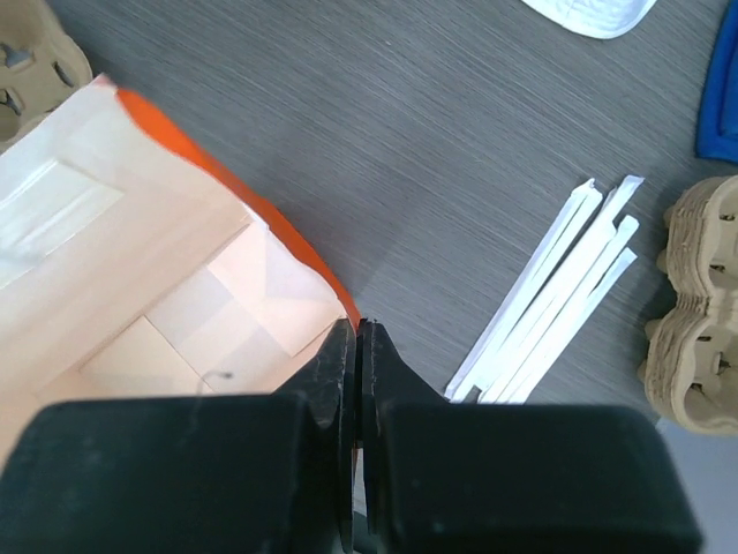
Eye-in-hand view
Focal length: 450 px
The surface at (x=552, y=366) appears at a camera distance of 42.7 centimetres.
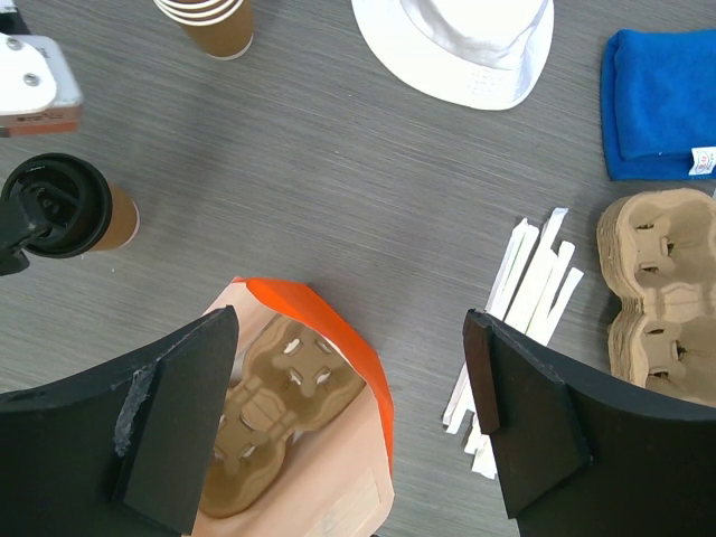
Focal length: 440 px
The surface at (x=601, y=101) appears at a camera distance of 48.3 centimetres.
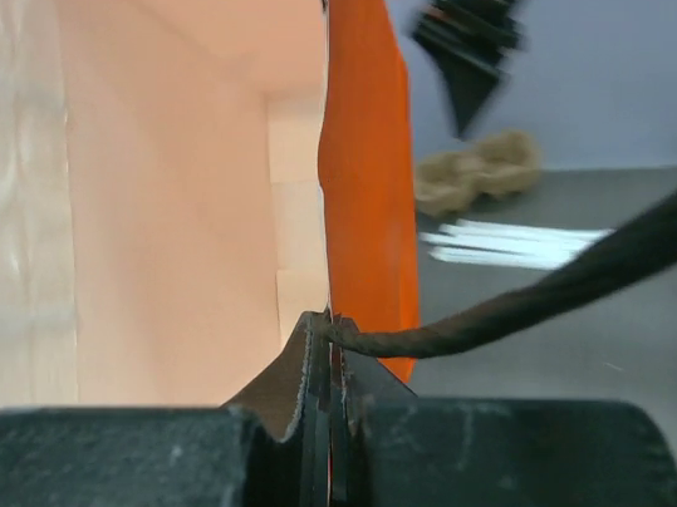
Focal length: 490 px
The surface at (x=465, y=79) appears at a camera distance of 45.7 centimetres.
